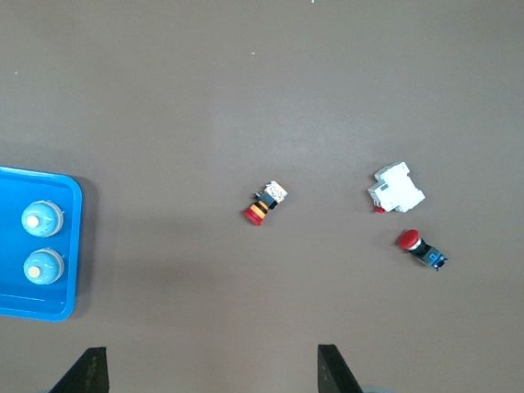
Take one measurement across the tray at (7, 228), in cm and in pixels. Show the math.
True span ≈ 26.1 cm
Edge pixels: (0, 314), (12, 169)
Span in pixels = √((12 - 0)² + (314 - 169)²) = 145 px
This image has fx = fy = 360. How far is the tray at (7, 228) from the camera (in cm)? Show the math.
Depth = focal length × true span / span in pixels = 360 × 26.1 / 145 = 64.8 cm
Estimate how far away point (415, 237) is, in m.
0.60
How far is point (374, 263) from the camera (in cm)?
64.4
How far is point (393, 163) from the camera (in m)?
0.62
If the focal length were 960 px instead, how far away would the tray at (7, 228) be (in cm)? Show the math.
Depth = focal length × true span / span in pixels = 960 × 26.1 / 145 = 172.8 cm
